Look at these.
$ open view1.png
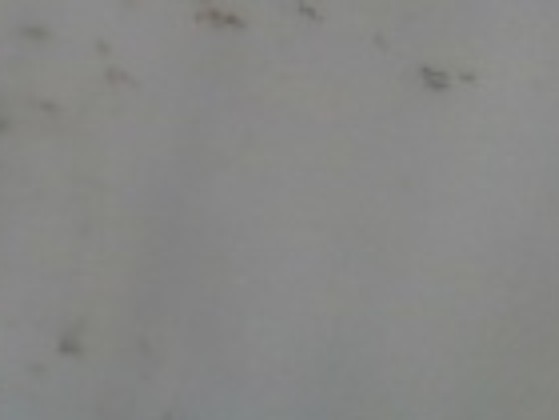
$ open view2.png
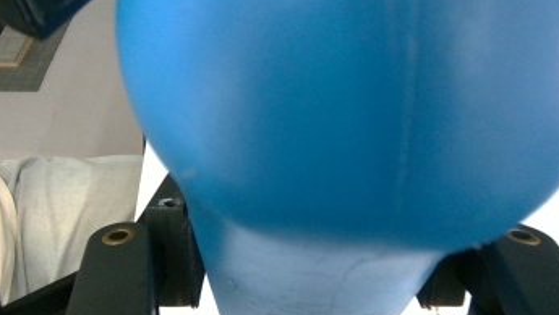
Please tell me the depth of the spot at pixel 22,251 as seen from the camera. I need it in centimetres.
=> 38.1 cm
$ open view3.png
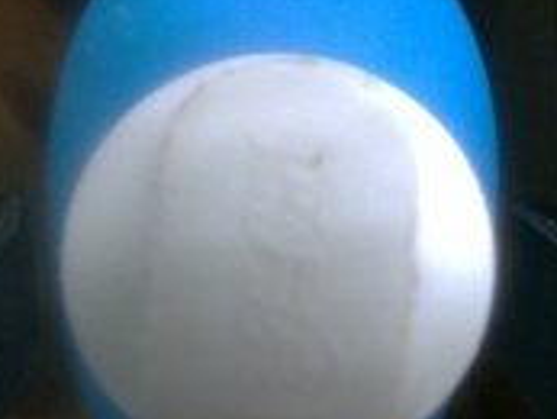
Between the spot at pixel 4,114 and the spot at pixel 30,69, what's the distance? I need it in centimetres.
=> 2.1 cm
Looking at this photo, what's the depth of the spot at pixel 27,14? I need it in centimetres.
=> 14.2 cm
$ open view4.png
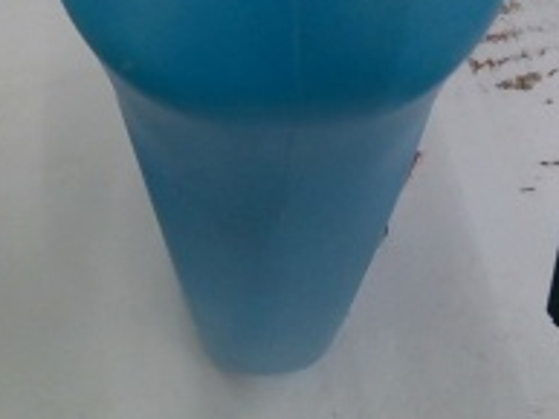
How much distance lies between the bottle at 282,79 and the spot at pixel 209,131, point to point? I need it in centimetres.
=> 1.0 cm
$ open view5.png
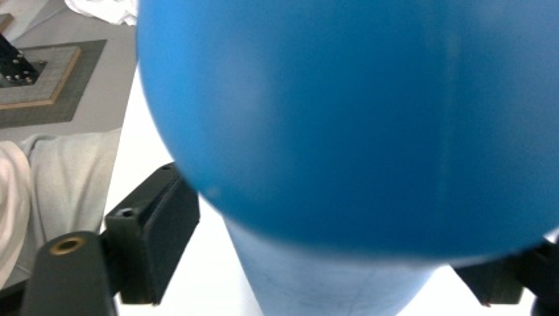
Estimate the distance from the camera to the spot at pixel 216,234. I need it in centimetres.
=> 18.5 cm
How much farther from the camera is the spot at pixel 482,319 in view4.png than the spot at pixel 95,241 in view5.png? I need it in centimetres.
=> 14.7 cm
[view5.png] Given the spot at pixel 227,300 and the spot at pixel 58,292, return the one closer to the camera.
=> The spot at pixel 58,292
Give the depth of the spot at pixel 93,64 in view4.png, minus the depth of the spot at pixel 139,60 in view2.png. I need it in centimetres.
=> 19.4 cm
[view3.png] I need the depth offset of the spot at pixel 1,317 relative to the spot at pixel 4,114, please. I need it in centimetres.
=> -4.3 cm
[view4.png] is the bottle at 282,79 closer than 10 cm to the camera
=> Yes
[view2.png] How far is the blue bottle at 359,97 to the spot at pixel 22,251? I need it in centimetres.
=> 46.6 cm
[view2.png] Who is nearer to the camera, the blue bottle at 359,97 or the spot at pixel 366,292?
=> The blue bottle at 359,97
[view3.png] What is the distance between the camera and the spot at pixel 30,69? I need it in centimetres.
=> 13.9 cm
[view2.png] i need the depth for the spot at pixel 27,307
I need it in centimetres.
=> 6.1 cm
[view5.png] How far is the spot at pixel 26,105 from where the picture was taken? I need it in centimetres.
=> 120.1 cm
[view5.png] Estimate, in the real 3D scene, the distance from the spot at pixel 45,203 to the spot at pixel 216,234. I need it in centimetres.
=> 29.6 cm
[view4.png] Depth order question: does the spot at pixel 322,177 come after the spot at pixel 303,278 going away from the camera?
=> No
